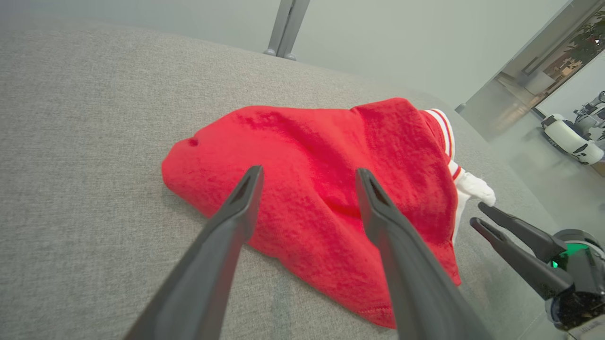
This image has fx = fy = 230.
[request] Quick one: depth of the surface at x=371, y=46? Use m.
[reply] 0.729 m.
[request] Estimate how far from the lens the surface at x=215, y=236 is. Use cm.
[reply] 7.2 cm.
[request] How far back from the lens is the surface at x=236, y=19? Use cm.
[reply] 56.2 cm.
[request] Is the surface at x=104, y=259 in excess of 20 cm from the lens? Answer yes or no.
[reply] No.
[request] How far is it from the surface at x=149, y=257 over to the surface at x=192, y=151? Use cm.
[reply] 6.9 cm.
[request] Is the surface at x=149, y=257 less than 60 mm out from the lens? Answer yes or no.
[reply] No.
